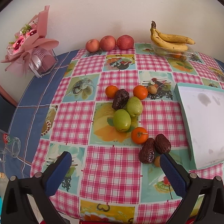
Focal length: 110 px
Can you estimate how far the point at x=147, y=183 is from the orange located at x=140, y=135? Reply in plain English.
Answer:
It comes to 4.1 in.
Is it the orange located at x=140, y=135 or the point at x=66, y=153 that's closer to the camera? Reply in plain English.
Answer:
The point at x=66, y=153, I think.
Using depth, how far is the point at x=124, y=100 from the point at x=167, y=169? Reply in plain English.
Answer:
About 7.8 in, straight-line.
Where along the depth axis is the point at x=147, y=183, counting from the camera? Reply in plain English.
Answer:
Estimated at 6.6 in.
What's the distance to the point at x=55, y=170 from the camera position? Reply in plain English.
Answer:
2.6 in.
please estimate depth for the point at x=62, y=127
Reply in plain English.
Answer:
It's 10.7 in away.
